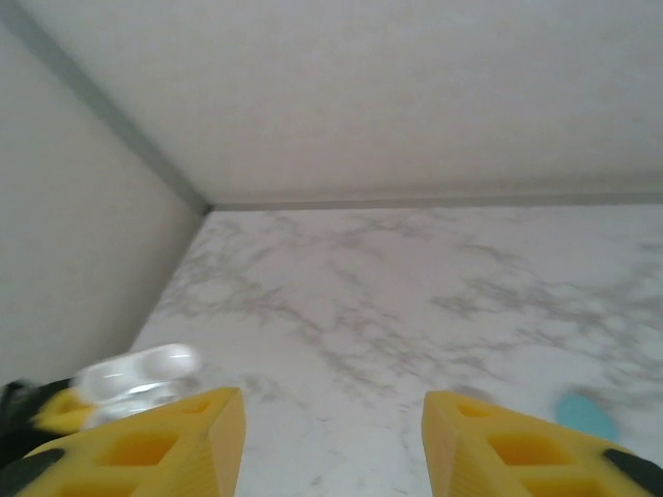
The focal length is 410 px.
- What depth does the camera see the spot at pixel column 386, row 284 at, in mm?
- The spot at pixel column 386, row 284 sits about 614 millimeters away.
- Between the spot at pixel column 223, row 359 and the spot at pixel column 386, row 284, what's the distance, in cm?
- It's about 29.3 centimeters.
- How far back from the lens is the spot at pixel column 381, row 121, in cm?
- Close to 58.3 centimeters.
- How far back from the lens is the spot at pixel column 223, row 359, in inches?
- Around 26.1 inches.
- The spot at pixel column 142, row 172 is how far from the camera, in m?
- It's 0.853 meters away.
